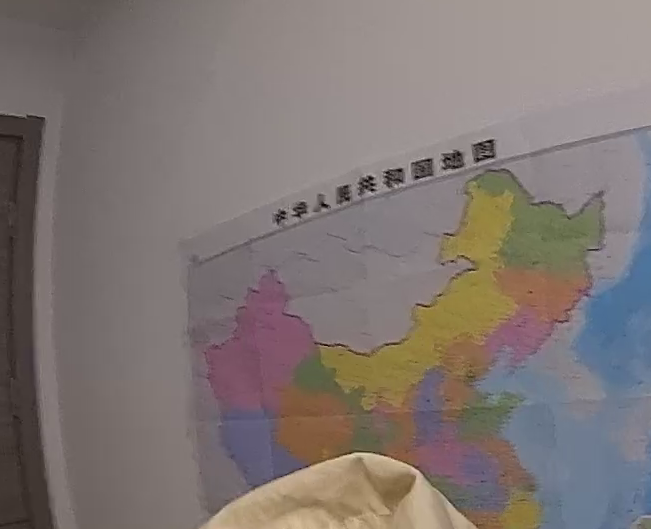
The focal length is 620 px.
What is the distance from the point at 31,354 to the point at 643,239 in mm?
1641

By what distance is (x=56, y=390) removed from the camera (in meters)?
1.698

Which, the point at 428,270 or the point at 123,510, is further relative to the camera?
the point at 123,510

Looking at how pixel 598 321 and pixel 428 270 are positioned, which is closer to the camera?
pixel 598 321

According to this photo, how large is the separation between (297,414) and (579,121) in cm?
57.8

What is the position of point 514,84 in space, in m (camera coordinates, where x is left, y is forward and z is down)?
(-0.212, 0.695, -0.222)

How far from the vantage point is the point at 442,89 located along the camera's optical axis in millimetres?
773

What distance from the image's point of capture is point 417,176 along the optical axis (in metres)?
0.785

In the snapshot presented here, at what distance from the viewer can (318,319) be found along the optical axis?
2.939 ft

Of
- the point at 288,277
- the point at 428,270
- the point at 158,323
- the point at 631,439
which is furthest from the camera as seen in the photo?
the point at 158,323

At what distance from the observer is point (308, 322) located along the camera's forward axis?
0.912 m

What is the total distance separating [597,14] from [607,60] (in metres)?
0.066

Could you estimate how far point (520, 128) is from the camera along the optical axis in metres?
0.679

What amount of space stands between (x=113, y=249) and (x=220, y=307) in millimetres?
520

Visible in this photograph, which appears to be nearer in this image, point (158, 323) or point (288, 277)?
point (288, 277)

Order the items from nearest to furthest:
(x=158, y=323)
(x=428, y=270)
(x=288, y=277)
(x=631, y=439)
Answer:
(x=631, y=439), (x=428, y=270), (x=288, y=277), (x=158, y=323)

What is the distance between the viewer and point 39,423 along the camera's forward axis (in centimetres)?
161.1

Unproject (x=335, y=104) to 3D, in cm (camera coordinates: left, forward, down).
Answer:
(-0.7, 92.2, -24.3)

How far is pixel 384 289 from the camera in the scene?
0.805 m

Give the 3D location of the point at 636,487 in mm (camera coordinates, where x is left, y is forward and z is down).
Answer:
(-305, 525, 216)

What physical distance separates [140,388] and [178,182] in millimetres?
448

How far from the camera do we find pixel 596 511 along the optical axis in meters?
0.554

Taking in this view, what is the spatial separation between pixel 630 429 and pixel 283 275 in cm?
57.8
